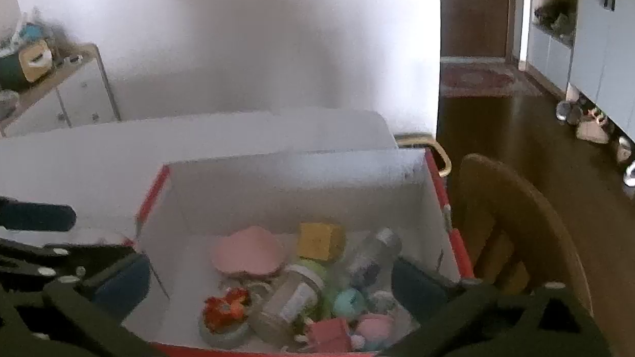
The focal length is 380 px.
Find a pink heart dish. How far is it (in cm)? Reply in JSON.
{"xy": [247, 253], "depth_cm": 37.8}
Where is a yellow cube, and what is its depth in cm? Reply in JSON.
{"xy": [320, 240], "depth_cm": 32.9}
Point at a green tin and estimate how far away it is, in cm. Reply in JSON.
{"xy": [227, 337], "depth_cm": 30.4}
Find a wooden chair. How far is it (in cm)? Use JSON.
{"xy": [516, 230], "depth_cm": 38.1}
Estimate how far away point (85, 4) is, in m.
1.20
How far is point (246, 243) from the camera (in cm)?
38.9
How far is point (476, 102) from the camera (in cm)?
210.5
